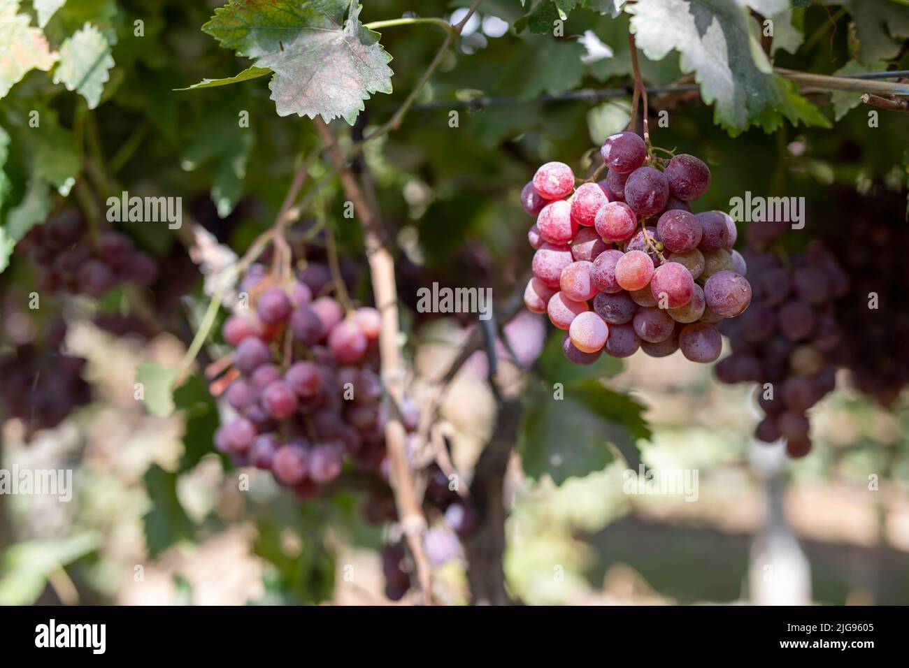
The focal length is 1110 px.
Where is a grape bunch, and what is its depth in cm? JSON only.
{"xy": [303, 383], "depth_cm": 76.0}
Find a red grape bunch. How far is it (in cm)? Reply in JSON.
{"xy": [633, 257], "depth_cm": 57.1}
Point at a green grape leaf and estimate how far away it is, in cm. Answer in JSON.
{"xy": [230, 79], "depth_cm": 56.0}
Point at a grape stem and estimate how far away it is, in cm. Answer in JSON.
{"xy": [390, 361], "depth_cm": 79.8}
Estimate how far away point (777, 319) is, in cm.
79.5
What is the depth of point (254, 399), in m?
0.771
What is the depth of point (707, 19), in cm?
56.8
